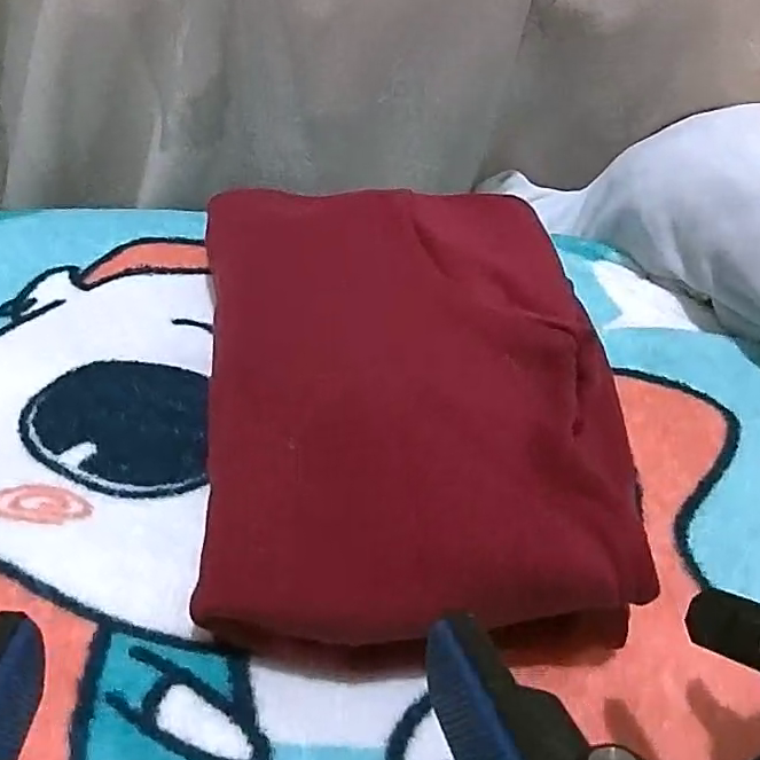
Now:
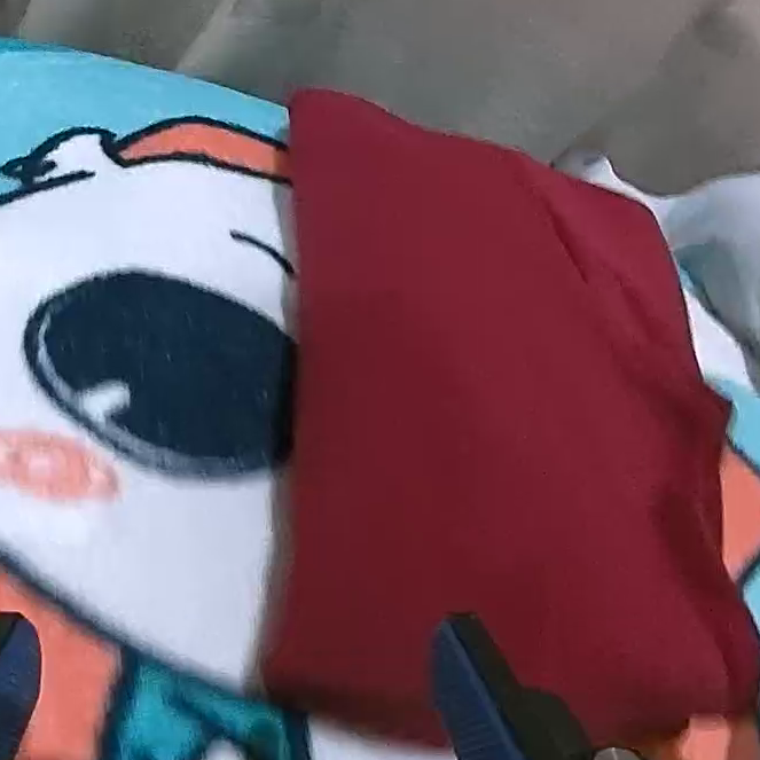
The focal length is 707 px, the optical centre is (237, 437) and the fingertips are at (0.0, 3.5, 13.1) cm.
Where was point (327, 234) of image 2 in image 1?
[232, 300]
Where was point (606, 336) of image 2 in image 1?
[471, 316]
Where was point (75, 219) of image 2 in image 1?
[51, 335]
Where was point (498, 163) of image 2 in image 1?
[372, 204]
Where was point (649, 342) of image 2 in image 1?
[517, 310]
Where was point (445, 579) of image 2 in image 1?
[346, 534]
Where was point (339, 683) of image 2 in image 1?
[264, 626]
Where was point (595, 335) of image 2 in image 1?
[460, 318]
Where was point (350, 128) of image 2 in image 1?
[251, 215]
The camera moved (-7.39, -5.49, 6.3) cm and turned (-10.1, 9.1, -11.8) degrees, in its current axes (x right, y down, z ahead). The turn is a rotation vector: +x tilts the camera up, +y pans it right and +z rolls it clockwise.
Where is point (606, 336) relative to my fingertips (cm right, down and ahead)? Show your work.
Same point in image 1: (471, 316)
Lens distortion: too large to triangulate
Depth by eye ~ 25.4 cm
Right of the camera ~ 14.8 cm
Down from the camera ~ -4.1 cm
Offset = (right, down, depth) - fingertips = (14.8, -4.1, 25.4) - (0.0, 3.5, 13.1) = (14.8, -7.6, 12.3) cm
Would closing now pinch that exact spot? no
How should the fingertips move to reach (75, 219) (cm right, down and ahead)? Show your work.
Same point in image 1: (51, 335)
Lens distortion: small
With the camera's turn undone = (51, 335) rotated by (10.1, -9.1, 11.8) degrees = (-46, 141)
Shift in x = -46 - 75 = -121 px
Pixels from centre = -46 - 237 = -283 px
Depth = (focal length * move right - pixels from centre * move ahead) / shift = (707 * (-7.39) - (-283) * 6.3) / (-121) = (-5224.73 - (-1782.9)) / (-121) = -3441.83 / (-121) = 28.4 cm
Right of the camera ~ -6.9 cm
Down from the camera ~ -9.2 cm
Offset = (right, down, depth) - fingertips = (-6.9, -9.2, 28.4) - (0.0, 3.5, 13.1) = (-6.9, -12.7, 15.3) cm
Would closing now pinch that exact spot? no
